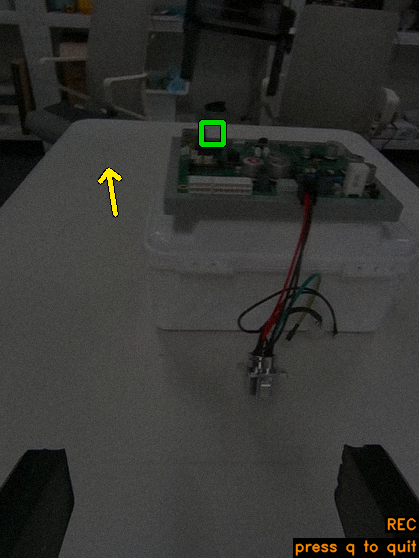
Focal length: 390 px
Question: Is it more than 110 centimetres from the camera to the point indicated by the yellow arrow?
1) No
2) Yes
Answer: 1

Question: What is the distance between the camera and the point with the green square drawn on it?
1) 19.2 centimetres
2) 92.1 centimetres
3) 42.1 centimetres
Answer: 2

